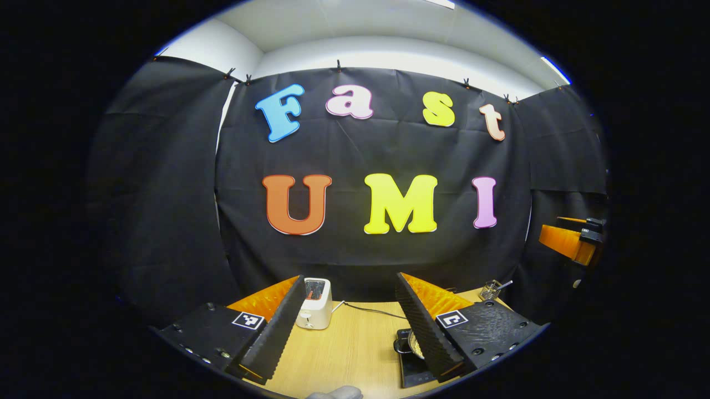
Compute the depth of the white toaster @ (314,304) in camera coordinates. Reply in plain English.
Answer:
The camera is separated from the white toaster @ (314,304) by 449 millimetres.
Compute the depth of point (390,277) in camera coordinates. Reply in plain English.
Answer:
The camera is separated from point (390,277) by 733 millimetres.
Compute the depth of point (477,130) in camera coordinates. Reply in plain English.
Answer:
The camera is separated from point (477,130) by 730 millimetres.
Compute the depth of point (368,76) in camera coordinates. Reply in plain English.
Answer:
The camera is separated from point (368,76) by 727 millimetres.
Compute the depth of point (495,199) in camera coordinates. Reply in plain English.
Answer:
The camera is separated from point (495,199) by 712 millimetres.
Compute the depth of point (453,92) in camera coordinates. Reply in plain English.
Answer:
The camera is separated from point (453,92) by 736 millimetres.
